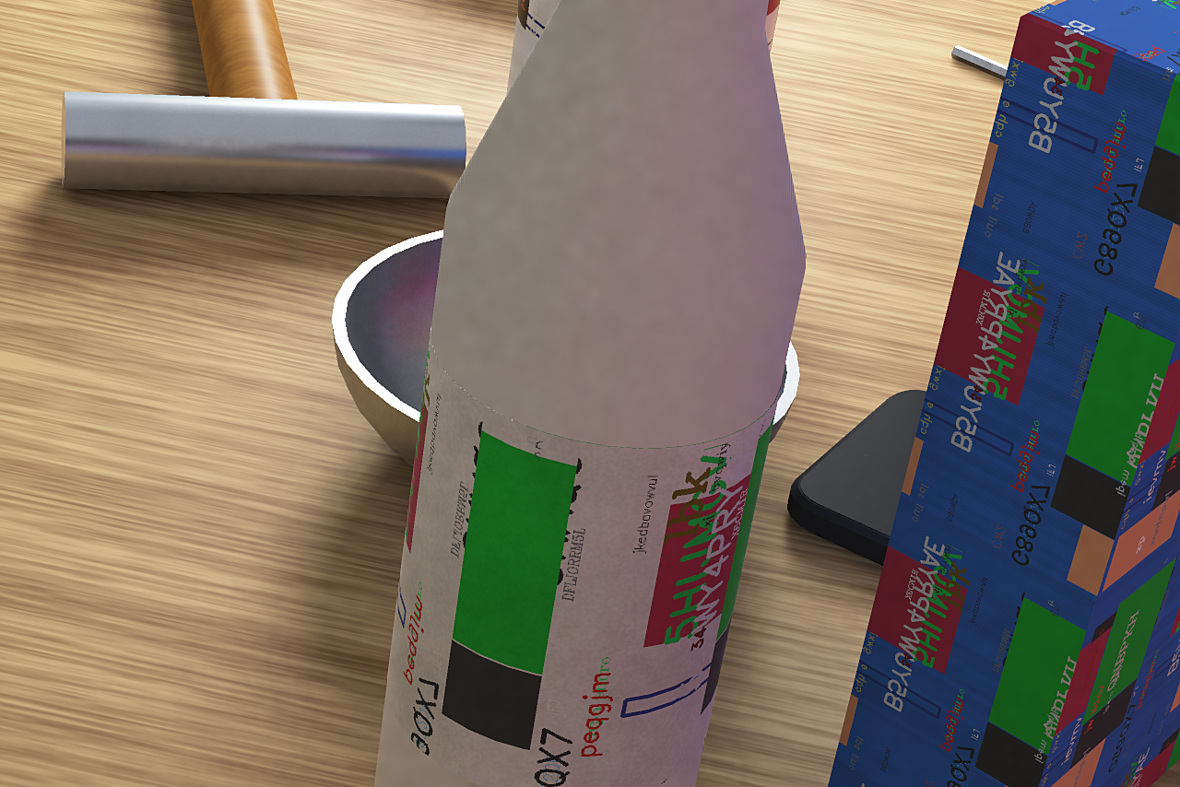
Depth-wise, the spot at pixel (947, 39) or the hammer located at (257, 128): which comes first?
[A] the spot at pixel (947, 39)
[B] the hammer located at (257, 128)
B
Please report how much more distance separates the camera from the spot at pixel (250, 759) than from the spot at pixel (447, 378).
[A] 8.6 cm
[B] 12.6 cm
A
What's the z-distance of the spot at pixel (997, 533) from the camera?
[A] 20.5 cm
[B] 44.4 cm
B
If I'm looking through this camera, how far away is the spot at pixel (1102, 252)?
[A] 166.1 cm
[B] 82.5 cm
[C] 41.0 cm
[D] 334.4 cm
C
